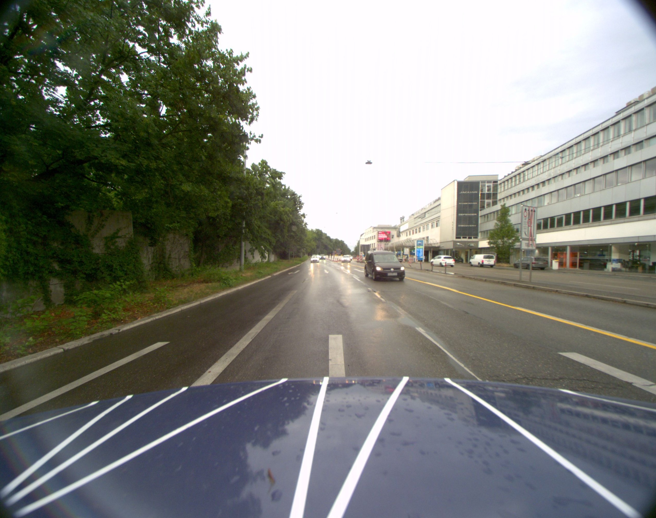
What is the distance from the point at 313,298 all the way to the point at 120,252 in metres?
7.22

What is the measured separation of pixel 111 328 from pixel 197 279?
6.82 metres

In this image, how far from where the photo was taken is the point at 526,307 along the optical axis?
7.15 m

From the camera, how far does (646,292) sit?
1043cm

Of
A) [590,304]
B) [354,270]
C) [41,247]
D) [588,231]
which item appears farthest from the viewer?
[588,231]

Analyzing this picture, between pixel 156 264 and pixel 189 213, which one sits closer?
pixel 189 213

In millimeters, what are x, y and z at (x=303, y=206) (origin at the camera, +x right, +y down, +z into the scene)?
(-4341, -9009, 40800)

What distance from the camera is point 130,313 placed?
269 inches

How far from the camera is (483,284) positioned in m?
12.5

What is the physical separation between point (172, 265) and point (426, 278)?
1540 cm

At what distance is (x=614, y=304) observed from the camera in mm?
7045

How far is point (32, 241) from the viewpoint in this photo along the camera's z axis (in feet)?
21.4

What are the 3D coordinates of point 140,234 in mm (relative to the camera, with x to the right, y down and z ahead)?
(-9253, -1213, 11555)

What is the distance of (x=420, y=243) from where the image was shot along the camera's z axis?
5870cm

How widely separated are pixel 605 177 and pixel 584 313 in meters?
32.4

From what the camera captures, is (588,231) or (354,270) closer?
(354,270)

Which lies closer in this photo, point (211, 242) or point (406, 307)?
point (406, 307)

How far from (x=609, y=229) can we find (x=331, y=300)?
34.3m

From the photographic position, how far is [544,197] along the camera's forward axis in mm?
34692

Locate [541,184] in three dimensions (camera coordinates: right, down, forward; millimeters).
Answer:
(36285, -12632, 40358)

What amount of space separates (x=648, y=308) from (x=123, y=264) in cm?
1601

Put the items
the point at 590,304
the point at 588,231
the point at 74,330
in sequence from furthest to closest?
1. the point at 588,231
2. the point at 590,304
3. the point at 74,330

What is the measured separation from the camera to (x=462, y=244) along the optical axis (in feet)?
177
